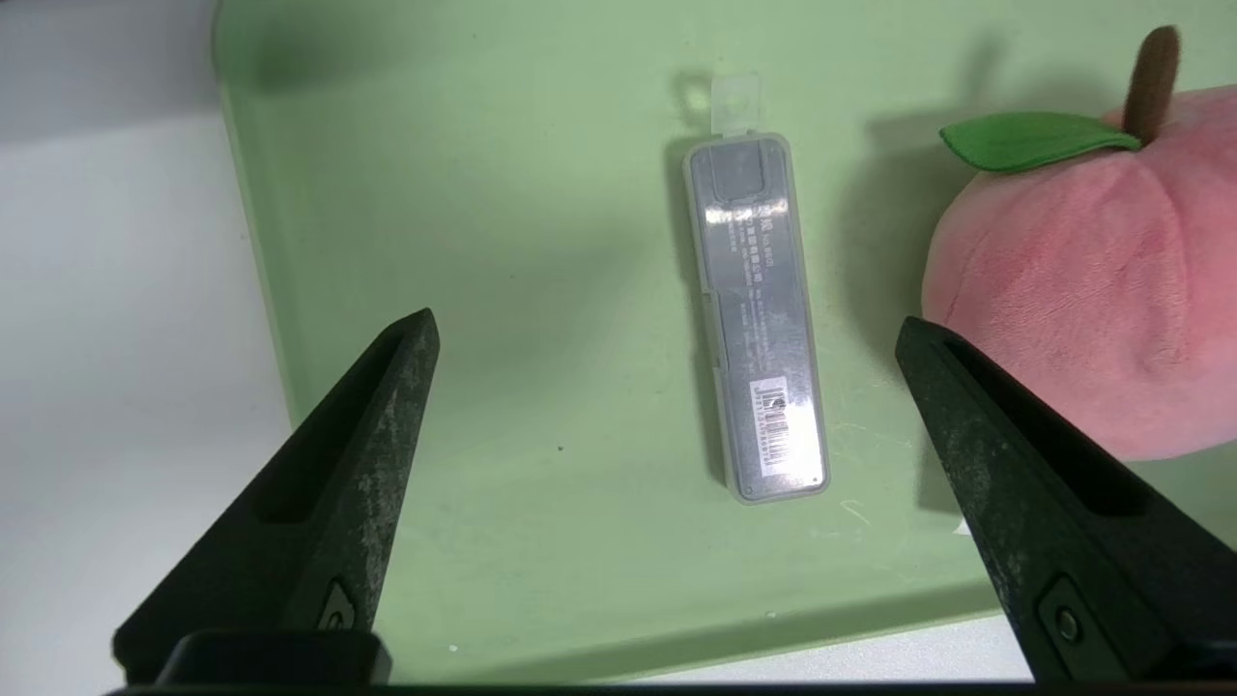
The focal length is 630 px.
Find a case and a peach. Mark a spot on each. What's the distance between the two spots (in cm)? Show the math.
Case: at (758, 320), depth ≈ 21.2 cm
Peach: at (1082, 290), depth ≈ 15.7 cm
Offset across the image ≈ 7.1 cm
Depth offset = 21.2 - 15.7 = 5.5 cm
Total distance = √(offset across the image² + depth offset²) = √(7.1² + 5.5²) = 9.0 cm
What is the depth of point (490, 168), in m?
0.218
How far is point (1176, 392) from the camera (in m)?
0.157
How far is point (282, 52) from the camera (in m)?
0.212
